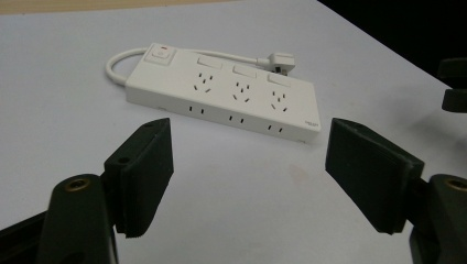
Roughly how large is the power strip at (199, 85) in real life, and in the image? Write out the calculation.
Physical size ~ 20.7 cm
Opposite edges: (134, 70), (317, 114)
Size in the image = sqrt((317 - 134)**2 + (114 - 70)**2) = 188 px
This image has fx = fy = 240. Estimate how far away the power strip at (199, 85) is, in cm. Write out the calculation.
Depth = focal length * physical size / size in the image = 240 * 20.7 / 188 = 26.4 cm
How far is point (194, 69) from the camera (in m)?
0.28
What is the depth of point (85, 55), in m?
0.29
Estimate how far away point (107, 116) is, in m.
0.24
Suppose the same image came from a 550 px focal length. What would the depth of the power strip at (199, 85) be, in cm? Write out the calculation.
Depth = focal length * physical size / size in the image = 550 * 20.7 / 188 = 60.6 cm
